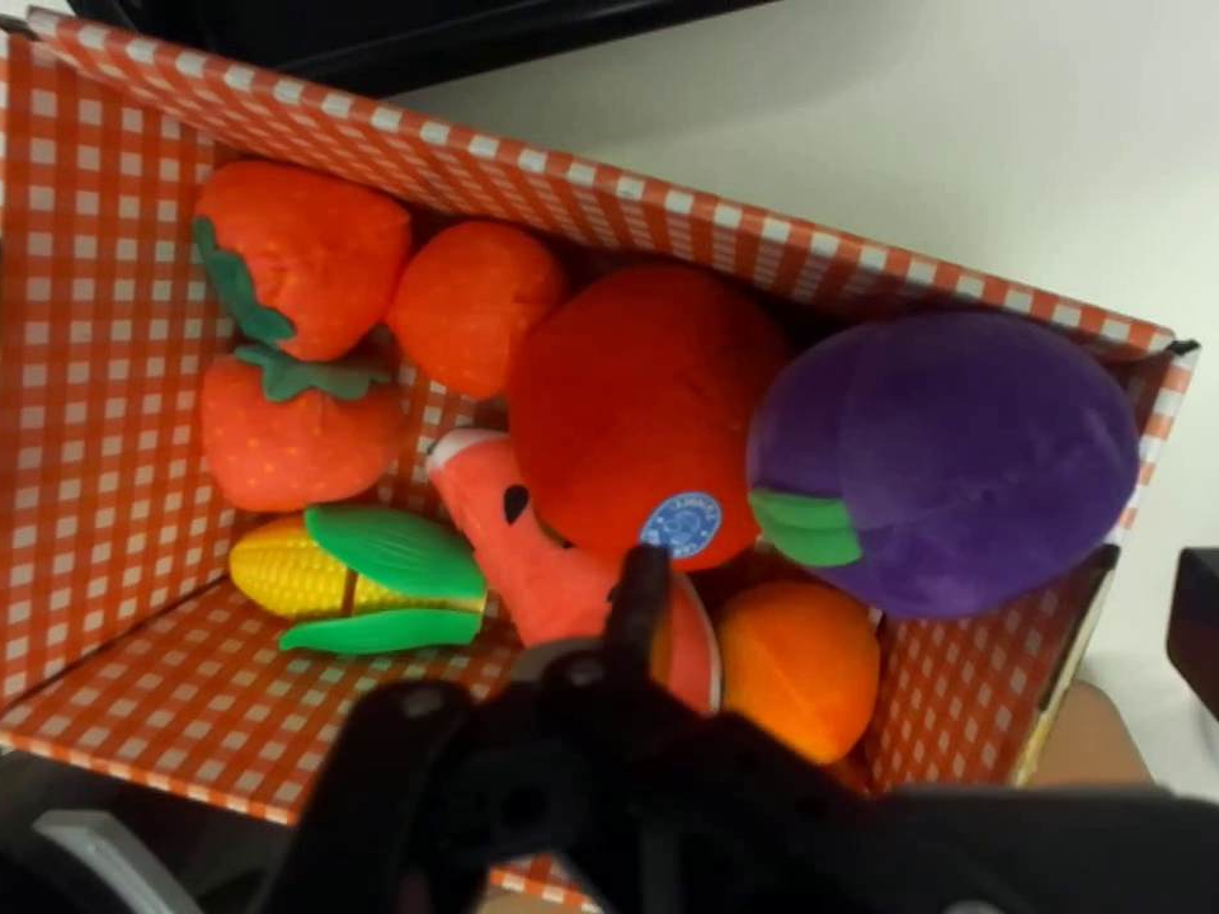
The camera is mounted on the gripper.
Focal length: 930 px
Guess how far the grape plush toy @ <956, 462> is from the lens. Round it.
Approximately 0.18 m
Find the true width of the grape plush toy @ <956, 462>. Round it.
Approximately 0.08 m
